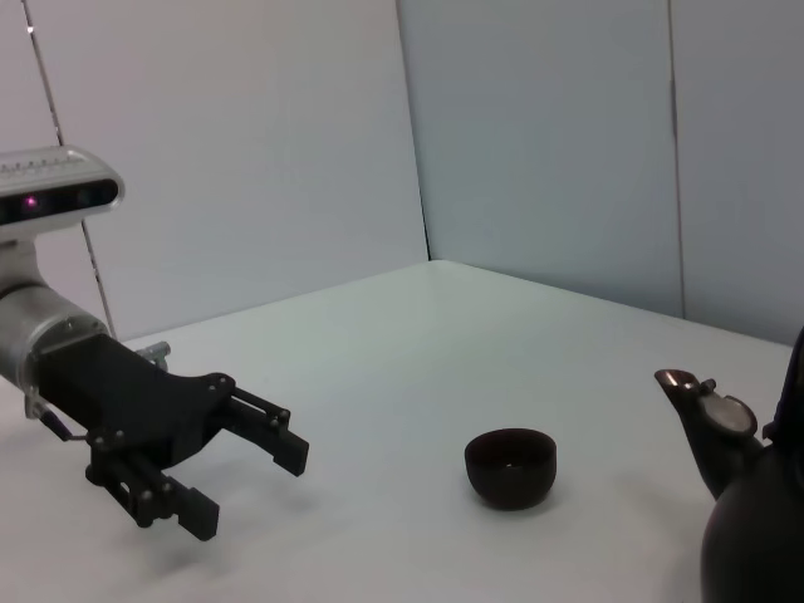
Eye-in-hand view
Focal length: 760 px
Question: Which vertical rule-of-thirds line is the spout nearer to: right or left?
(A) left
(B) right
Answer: B

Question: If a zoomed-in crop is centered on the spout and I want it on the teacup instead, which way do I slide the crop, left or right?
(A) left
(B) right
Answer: A

